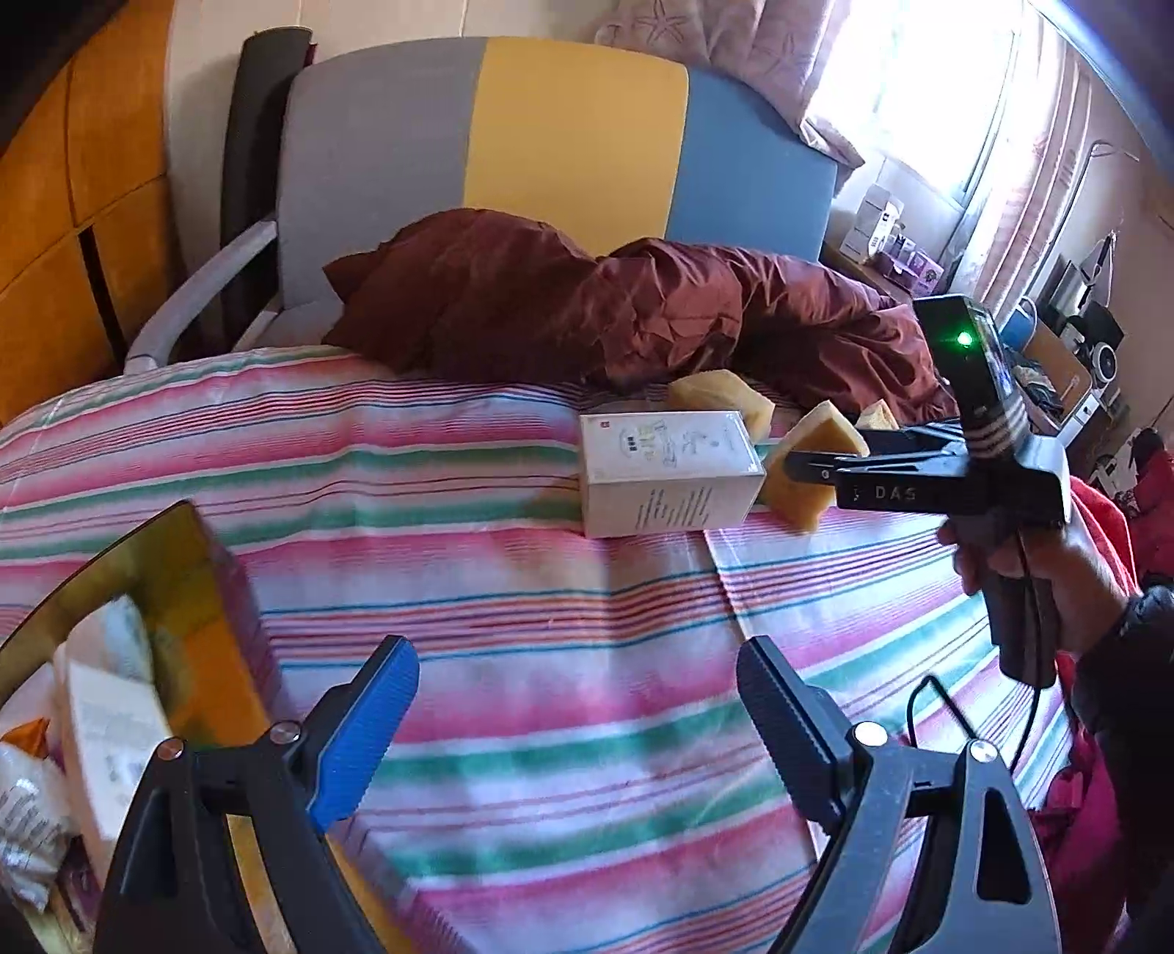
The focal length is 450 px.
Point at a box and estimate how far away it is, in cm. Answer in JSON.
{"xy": [666, 472], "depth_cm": 22.4}
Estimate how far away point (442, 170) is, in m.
0.59
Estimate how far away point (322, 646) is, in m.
0.19
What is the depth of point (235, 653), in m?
0.13
